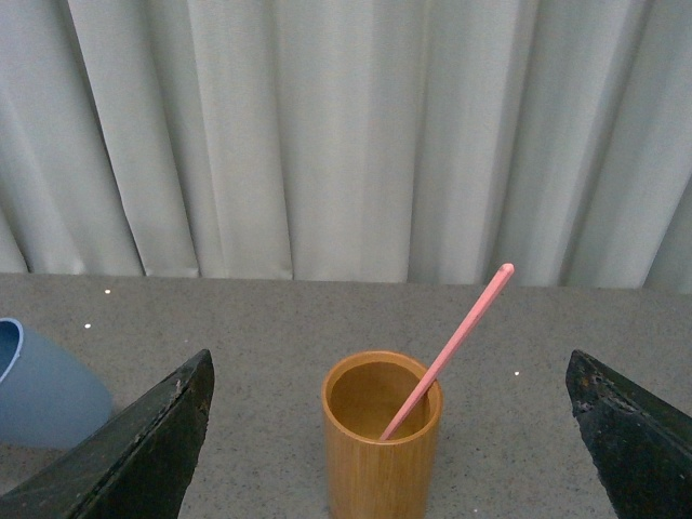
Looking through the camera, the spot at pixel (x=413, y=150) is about 21.9 in away.
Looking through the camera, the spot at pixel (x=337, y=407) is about 12.5 in away.
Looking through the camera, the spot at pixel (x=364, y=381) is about 13.0 in away.
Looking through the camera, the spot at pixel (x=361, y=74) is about 19.4 in away.
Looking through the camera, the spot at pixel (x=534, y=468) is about 15.0 in away.
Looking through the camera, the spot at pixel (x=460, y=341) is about 10.5 in away.
